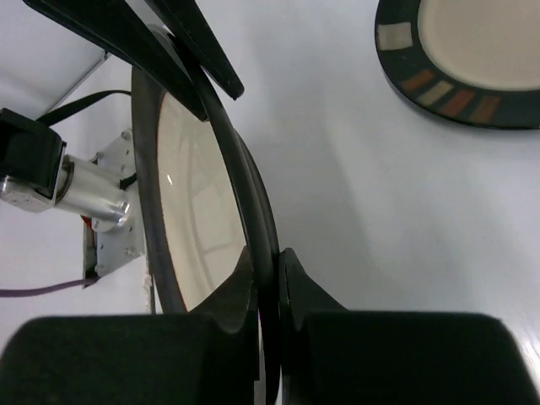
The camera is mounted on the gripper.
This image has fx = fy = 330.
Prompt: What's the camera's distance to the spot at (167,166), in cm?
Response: 23.0 centimeters

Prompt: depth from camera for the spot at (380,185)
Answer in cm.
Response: 26.1 centimeters

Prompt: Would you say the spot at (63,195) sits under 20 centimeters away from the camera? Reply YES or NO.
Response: NO

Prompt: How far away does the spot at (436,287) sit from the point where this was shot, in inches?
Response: 8.7 inches

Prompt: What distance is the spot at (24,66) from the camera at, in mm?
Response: 613 millimeters

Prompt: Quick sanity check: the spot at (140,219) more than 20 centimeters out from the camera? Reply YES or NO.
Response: YES

